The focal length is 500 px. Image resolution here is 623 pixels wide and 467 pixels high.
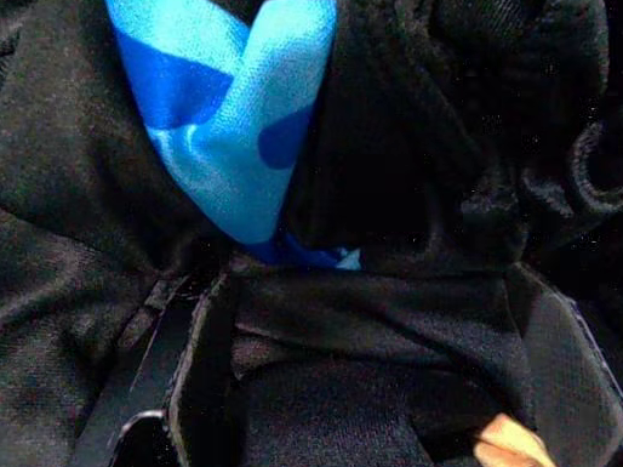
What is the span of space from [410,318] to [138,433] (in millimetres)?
57

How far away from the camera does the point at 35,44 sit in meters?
0.073

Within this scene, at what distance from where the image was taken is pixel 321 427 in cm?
8.7

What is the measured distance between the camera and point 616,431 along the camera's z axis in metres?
0.068

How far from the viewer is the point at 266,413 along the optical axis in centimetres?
9.0

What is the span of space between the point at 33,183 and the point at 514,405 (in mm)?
95

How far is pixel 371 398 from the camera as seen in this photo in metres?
0.094

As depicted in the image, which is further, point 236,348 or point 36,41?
point 236,348

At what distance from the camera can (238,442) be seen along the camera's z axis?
0.271 feet

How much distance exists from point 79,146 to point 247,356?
5.3cm

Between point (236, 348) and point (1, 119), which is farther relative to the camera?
point (236, 348)

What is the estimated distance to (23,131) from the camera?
0.244 feet

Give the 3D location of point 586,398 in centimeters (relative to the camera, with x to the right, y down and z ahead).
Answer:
(4.2, 2.5, 7.6)

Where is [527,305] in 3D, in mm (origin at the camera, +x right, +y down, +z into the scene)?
(41, 14, 95)

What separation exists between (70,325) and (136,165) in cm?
3.6

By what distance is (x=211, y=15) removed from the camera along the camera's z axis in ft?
0.215

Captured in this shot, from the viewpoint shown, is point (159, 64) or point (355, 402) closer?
point (159, 64)

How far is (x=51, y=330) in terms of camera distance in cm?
9.3

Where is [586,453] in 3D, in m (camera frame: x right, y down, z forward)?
(0.041, 0.032, 0.074)

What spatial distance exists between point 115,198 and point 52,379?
35 mm
